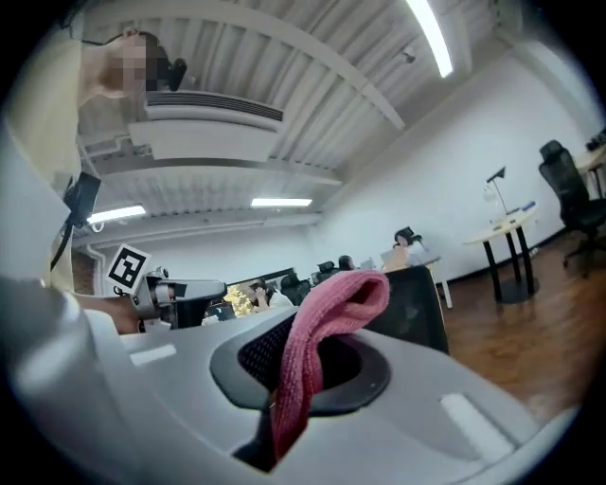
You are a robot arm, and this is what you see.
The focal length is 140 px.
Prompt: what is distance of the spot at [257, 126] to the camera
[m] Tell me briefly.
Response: Approximately 1.29 m.

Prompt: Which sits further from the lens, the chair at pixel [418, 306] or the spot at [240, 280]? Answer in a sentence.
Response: The spot at [240, 280] is deeper.

